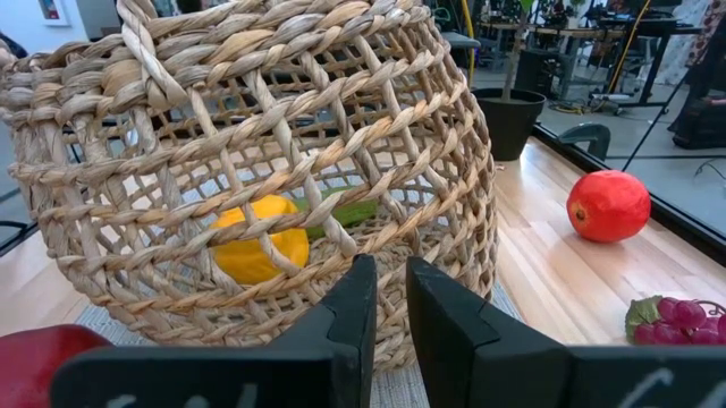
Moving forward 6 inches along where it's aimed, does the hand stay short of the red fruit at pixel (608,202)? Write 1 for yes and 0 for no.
1
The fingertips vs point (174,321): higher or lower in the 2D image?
higher
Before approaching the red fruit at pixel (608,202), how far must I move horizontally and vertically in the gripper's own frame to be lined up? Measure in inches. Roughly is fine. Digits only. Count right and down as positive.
[9, 3]
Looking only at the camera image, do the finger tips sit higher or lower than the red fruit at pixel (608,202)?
lower
